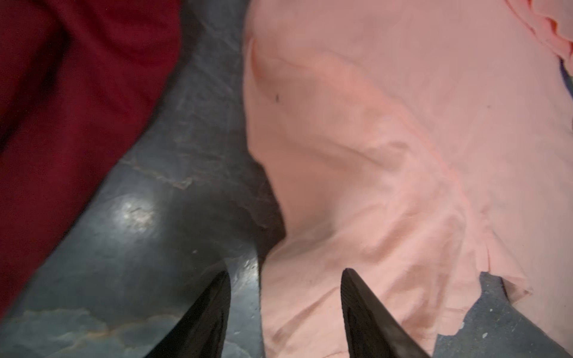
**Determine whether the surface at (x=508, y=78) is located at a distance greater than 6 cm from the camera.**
Yes

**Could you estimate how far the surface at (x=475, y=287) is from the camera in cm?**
16.7 cm

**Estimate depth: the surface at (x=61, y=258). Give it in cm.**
7.3 cm

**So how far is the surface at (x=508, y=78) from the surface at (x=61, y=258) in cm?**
25.0 cm

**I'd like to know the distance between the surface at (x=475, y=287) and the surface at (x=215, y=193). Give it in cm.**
22.0 cm

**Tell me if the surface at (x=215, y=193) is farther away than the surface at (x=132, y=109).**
Yes

